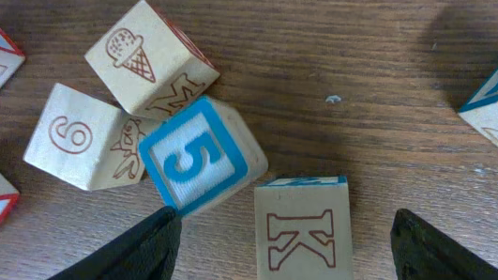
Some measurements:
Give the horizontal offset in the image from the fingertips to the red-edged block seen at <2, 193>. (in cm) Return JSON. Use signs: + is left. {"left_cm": 12.5}
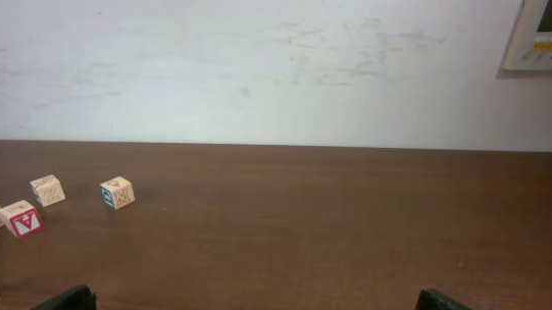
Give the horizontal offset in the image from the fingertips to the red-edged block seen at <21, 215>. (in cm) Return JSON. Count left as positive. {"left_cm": 27.9}
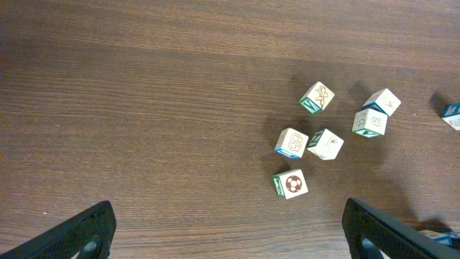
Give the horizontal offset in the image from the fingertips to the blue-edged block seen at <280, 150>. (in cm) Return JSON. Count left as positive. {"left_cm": -6.7}
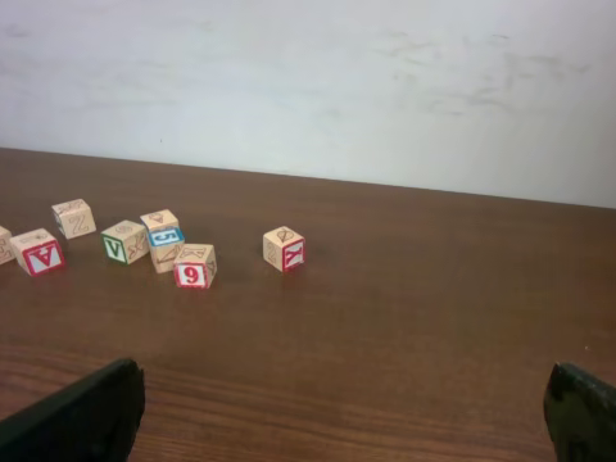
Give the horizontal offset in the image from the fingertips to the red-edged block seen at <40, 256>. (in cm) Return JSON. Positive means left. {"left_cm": 28.6}
